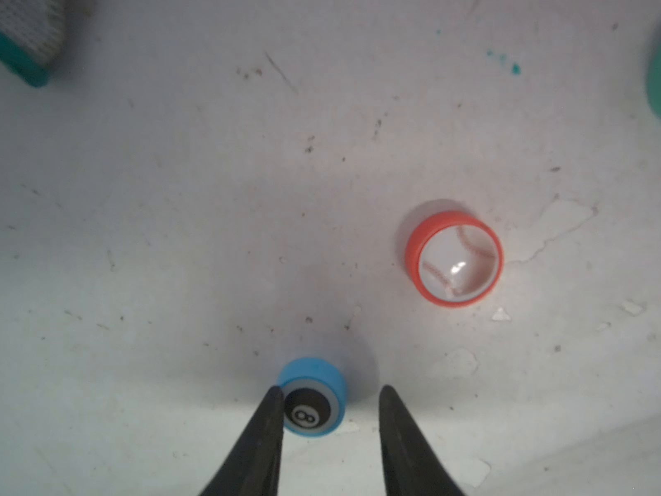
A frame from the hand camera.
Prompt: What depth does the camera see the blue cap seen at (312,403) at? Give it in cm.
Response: 9.3 cm or so.

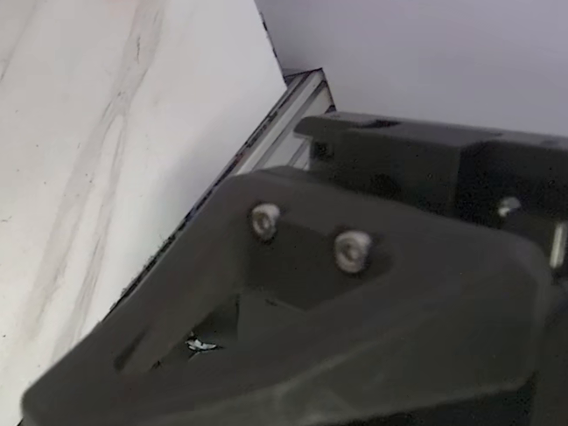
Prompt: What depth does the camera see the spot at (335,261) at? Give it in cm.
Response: 12.1 cm or so.

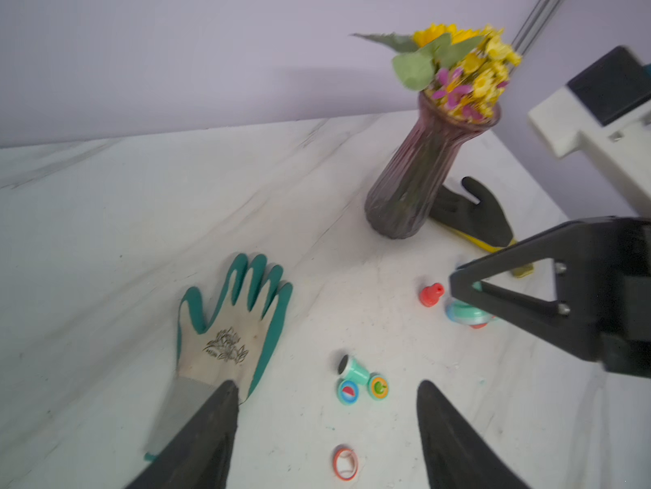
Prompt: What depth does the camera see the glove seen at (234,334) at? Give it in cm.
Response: 33.5 cm or so.

